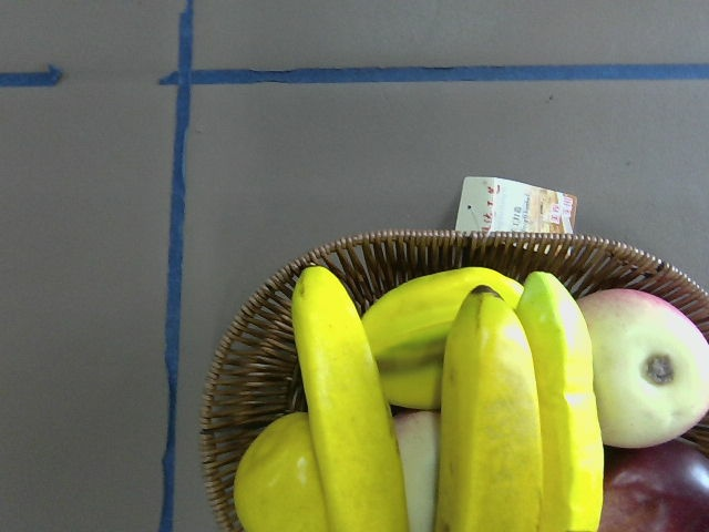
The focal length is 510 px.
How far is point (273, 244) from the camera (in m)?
0.339
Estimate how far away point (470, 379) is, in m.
0.216
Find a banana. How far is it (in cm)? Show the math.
Location: (356, 446)
Edges: (308, 408), (383, 394)
Span in the image = √((383 - 308)² + (408 - 394)²) = 76 px
True span ≈ 3.5 cm
Depth = focal length · true span / span in the image = 510 · 3.5 / 76 = 23.5 cm
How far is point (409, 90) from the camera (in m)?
0.338
